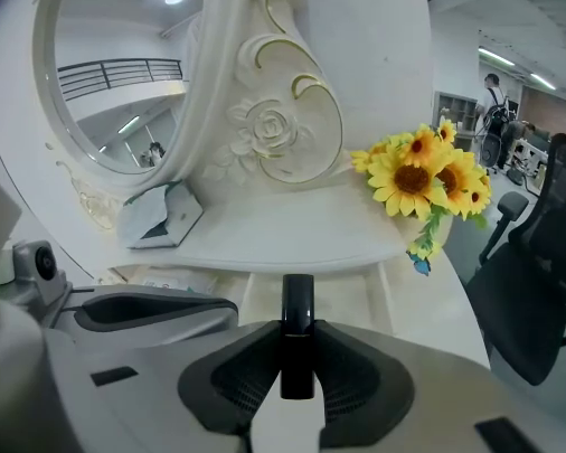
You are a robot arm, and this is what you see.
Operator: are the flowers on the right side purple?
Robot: No, they're yellow.
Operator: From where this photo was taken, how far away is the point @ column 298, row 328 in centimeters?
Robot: About 9.7 cm.
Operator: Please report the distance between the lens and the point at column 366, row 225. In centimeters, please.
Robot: About 17.0 cm.
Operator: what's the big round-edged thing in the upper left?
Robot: It's a mirror in a white frame.
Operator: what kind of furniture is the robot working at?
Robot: a white vanity table
